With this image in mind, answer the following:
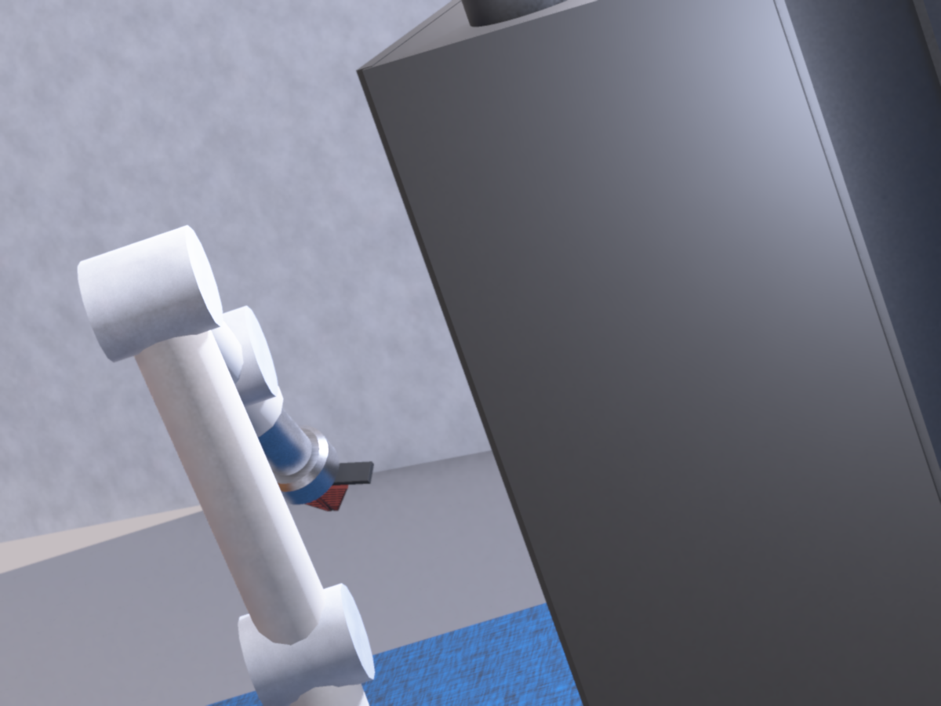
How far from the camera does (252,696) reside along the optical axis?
11.076 feet

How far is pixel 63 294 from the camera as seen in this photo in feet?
24.535

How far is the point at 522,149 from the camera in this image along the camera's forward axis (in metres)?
2.273

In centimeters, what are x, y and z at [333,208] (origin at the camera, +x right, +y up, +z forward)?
(-25.4, 26.9, 709.3)

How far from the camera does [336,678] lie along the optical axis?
2.865 metres

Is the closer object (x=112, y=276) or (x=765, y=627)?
(x=765, y=627)

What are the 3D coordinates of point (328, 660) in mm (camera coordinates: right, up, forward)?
(-106, -230, 2855)

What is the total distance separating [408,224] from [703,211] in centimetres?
478.3

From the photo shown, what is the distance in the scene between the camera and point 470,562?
6.413 m

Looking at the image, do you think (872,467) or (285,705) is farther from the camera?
(285,705)

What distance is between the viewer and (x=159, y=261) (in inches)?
106.52

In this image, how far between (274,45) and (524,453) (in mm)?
4750

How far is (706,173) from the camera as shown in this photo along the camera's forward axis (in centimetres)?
224.2

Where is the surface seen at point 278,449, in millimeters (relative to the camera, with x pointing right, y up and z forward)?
(-157, -79, 3131)

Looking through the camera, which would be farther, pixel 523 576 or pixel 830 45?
pixel 523 576

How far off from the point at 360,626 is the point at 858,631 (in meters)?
0.685

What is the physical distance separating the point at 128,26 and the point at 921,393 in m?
5.034

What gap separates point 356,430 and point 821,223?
5043 millimetres

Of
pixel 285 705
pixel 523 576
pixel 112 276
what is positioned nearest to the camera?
pixel 112 276

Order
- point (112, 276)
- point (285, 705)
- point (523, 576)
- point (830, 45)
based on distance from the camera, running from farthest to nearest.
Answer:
point (523, 576) → point (285, 705) → point (112, 276) → point (830, 45)

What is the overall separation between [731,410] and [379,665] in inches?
43.35

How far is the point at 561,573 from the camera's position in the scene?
7.719 feet

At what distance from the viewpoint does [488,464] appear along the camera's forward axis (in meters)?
7.014
